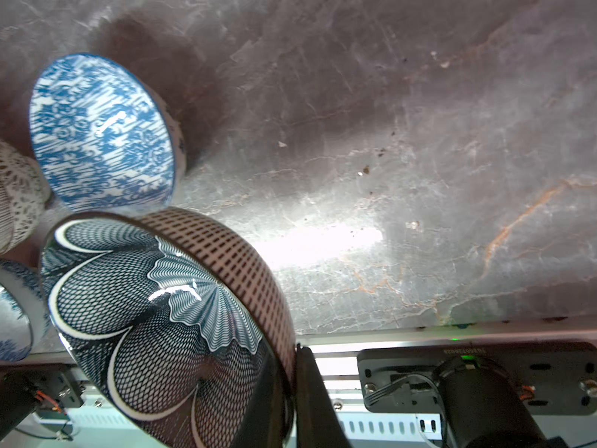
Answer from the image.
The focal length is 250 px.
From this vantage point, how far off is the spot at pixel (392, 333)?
approx. 10.1in
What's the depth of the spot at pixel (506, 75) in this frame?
approx. 7.0in
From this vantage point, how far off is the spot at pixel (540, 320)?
approx. 9.1in
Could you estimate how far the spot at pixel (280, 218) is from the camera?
approx. 9.2in
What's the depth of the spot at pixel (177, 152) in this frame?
approx. 6.8in
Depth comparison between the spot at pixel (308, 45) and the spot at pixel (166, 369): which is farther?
the spot at pixel (308, 45)
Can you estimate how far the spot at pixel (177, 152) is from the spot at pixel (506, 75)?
approx. 9.1in
